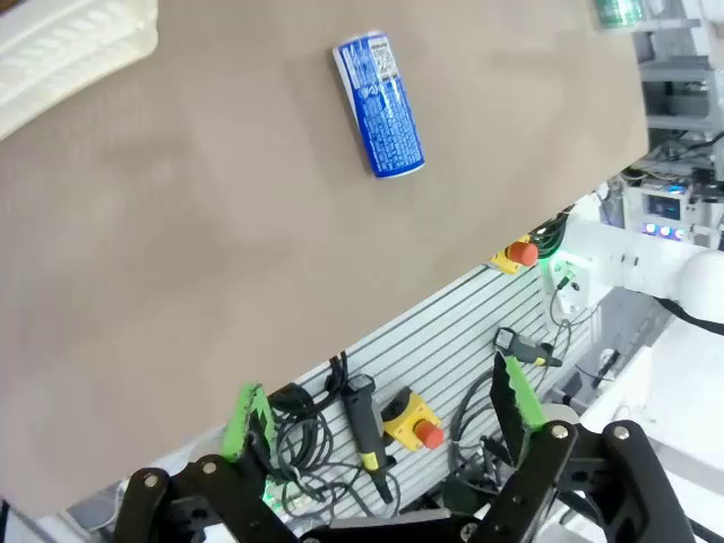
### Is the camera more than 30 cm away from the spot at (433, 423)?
Yes

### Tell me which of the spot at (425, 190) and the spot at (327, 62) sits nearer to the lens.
The spot at (327, 62)

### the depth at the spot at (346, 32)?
Roughly 35.6 cm

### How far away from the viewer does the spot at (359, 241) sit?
Roughly 42.3 cm

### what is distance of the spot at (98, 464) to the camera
Roughly 34.0 cm

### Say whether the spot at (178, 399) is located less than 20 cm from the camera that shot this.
No

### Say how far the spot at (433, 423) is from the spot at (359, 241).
Roughly 36.8 cm

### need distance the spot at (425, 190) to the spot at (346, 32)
Roughly 19.2 cm

